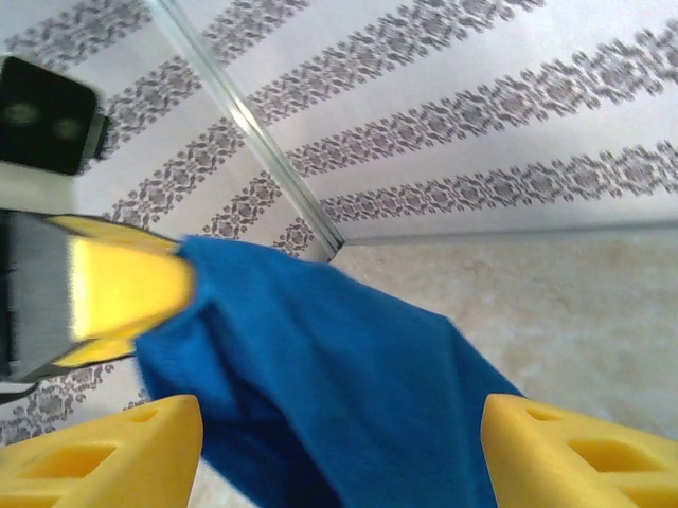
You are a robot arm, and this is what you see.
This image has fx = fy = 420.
the spot at (509, 187) camera range:
25 in.
lens-to-spot at (605, 19) distance:
17 in.
measured depth of the spot at (87, 242):
5 in.
the spot at (30, 417) distance from viewpoint:
25 in.
